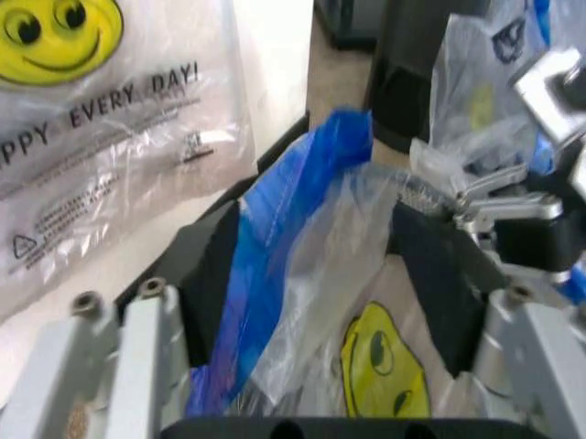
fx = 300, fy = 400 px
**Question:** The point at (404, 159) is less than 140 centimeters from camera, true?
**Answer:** Yes

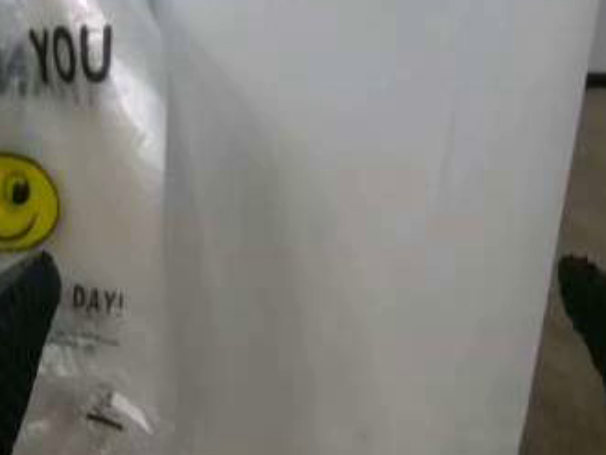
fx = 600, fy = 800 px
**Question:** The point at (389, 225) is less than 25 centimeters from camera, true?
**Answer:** No

